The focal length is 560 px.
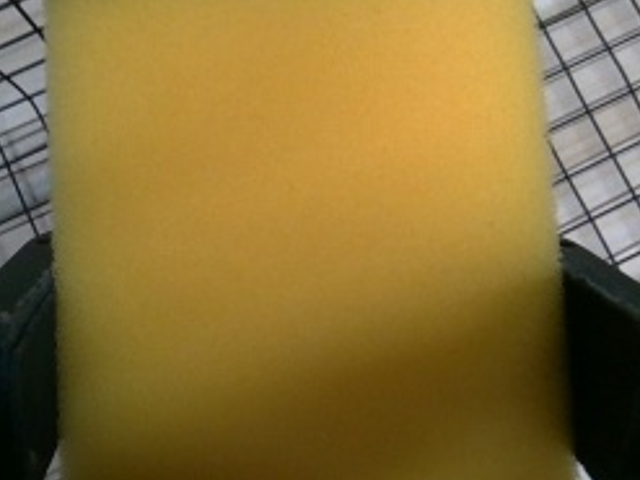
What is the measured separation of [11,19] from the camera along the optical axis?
137mm

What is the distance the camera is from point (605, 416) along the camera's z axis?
7.6cm

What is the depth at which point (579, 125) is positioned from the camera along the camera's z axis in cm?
15.9

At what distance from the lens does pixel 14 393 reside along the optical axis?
0.061 metres

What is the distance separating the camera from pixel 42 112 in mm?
138

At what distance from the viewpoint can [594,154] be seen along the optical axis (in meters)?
0.159

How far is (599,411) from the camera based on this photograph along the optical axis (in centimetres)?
7.7

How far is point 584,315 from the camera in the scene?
80 millimetres

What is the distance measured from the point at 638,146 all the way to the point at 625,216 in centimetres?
1.9

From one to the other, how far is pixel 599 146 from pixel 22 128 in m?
0.153

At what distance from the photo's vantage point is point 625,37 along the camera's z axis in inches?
6.33

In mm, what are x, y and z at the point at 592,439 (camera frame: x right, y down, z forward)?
(35, 26, 78)

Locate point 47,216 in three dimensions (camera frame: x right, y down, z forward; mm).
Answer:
(-70, -6, 137)

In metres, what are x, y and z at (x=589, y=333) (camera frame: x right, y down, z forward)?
(0.035, 0.012, 0.079)
